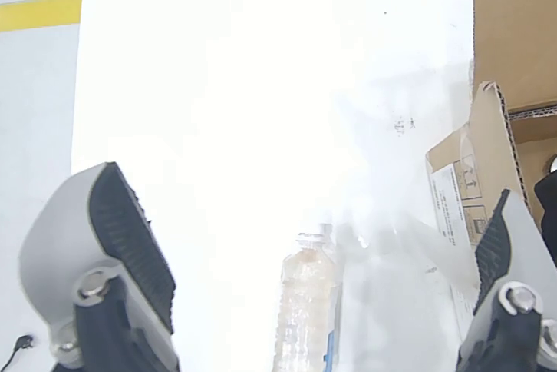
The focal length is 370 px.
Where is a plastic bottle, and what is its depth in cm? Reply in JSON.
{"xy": [310, 274], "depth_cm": 40.4}
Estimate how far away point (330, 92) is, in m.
0.450
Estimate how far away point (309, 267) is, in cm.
40.9
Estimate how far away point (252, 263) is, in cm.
42.4
